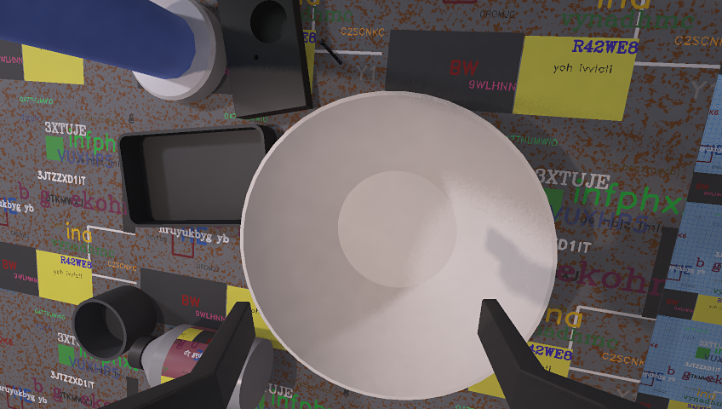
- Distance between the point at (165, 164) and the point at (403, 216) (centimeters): 23.5 cm
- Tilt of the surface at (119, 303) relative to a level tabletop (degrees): 89°
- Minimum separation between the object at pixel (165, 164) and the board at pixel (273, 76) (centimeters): 0.7 cm
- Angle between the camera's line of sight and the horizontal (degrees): 76°
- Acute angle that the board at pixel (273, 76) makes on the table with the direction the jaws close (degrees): 84°
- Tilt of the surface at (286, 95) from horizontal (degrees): 0°
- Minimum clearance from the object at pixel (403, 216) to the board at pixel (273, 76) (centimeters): 5.2 cm
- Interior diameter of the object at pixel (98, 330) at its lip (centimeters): 5.8 cm
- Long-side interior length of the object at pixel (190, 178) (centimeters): 14.2 cm
